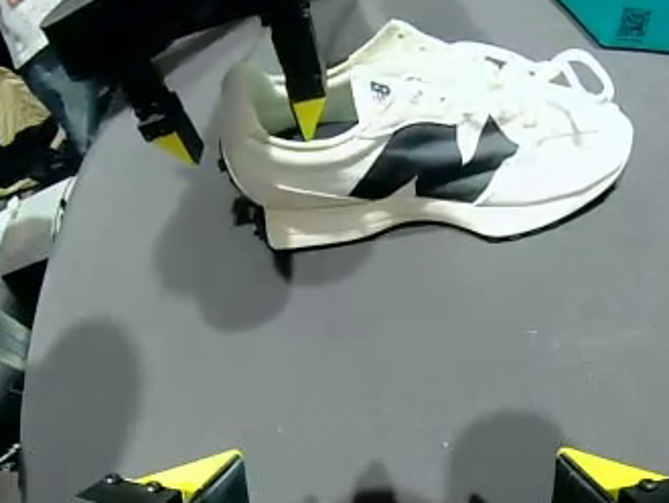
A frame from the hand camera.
<question>Please tell me the depth of the white sneaker at pixel 432,163 as seen from the camera.</question>
<answer>24.5 cm, roughly.</answer>
<question>So how far is pixel 410,360 from the white sneaker at pixel 432,163?</question>
<answer>Close to 11.8 cm.</answer>
<question>Tell me the depth offset from pixel 410,360 to pixel 76,197.</question>
<answer>16.8 cm farther.</answer>
<question>Compared with pixel 284,187, is pixel 388,491 farther from the camera? True or false?</question>
<answer>False.</answer>
